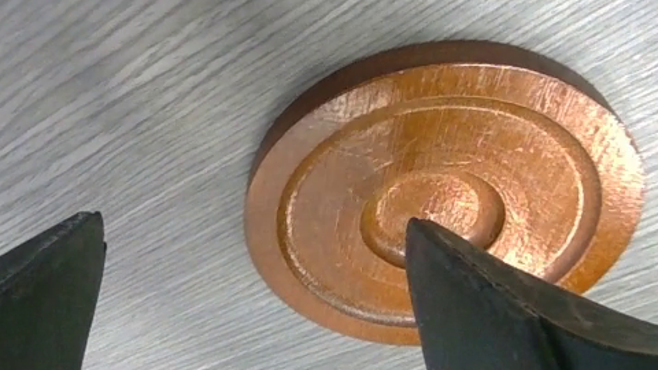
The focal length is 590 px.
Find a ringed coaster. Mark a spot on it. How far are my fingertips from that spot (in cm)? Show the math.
Where the fingertips would meet: pixel (252, 227), depth: about 14.9 cm
Ringed coaster: pixel (454, 132), depth: about 15.1 cm
Ahead = object depth - fingertip depth = 15.1 - 14.9 = 0.2 cm
Right of the fingertips: about 5.1 cm
Down from the fingertips: about -2.4 cm
Distance = sqrt(ahead^2 + right^2 + down^2) = sqrt(0.2^2 + 5.1^2 + (-2.4)^2) = 5.6 cm
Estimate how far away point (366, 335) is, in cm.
20.1
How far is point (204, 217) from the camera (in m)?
0.187
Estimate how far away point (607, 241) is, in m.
0.168
